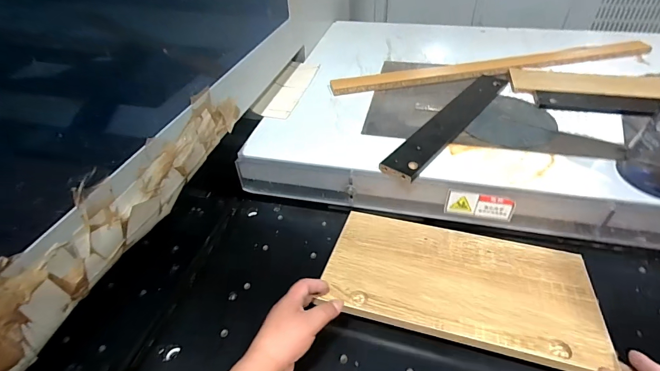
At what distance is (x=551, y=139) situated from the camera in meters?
0.618

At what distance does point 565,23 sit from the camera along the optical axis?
76.92 inches

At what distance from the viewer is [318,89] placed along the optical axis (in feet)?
2.611

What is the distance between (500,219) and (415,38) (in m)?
0.639

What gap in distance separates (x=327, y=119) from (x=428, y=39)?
0.486 metres

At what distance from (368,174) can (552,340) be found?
326 millimetres

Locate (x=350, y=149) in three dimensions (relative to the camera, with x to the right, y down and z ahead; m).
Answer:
(0.037, -0.063, 0.629)

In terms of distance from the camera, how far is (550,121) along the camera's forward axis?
655mm

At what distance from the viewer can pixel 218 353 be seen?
481 mm

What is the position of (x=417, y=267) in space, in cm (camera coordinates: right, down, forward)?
(12.9, 12.0, 52.6)

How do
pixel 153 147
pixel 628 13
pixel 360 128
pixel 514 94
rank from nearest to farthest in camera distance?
1. pixel 153 147
2. pixel 360 128
3. pixel 514 94
4. pixel 628 13

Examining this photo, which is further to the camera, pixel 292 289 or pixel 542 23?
pixel 542 23

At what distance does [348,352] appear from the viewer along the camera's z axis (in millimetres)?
468

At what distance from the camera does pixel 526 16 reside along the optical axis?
1.970 m

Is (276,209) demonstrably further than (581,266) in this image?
Yes

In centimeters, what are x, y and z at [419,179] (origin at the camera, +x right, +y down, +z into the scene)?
(13.9, -0.9, 55.2)

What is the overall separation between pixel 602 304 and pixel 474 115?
14.15 inches

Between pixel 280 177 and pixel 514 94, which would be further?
pixel 514 94

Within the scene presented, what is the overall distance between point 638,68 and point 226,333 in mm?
993

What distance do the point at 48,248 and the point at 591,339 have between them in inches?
23.27

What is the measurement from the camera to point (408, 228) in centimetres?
60.0

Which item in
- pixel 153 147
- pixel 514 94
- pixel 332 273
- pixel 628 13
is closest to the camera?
pixel 153 147

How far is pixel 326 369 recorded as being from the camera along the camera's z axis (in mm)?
456
